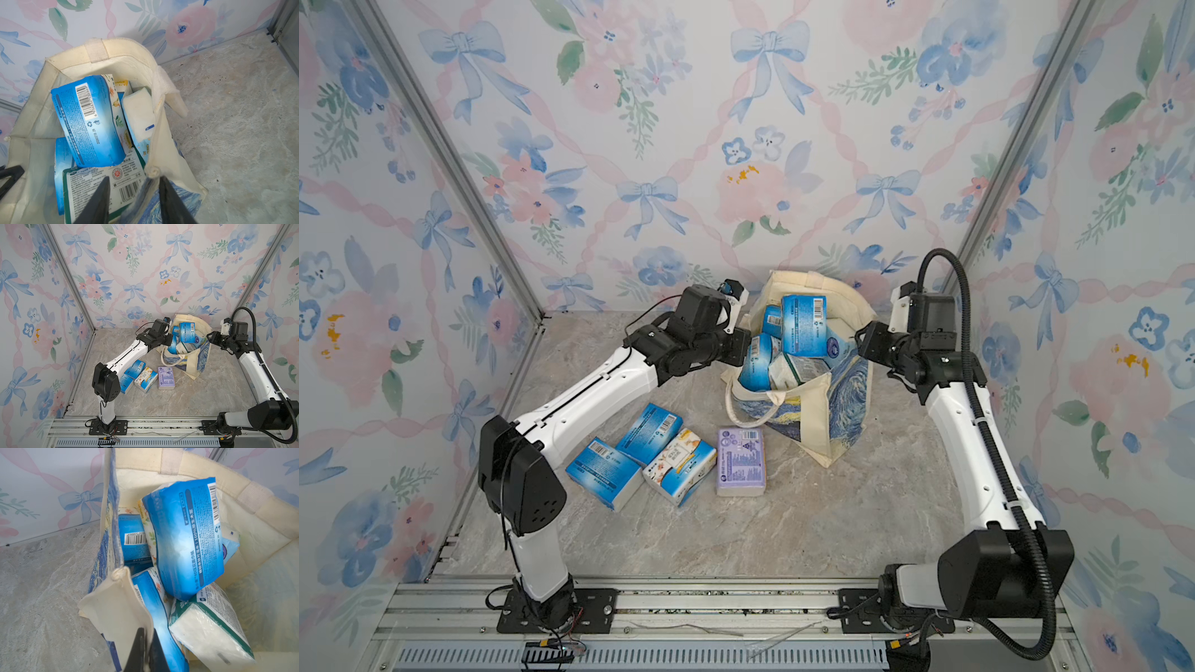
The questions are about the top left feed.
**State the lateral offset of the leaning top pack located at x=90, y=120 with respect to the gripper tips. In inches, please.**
left: 3 inches

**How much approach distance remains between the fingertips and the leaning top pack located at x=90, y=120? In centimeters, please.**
about 10 centimeters

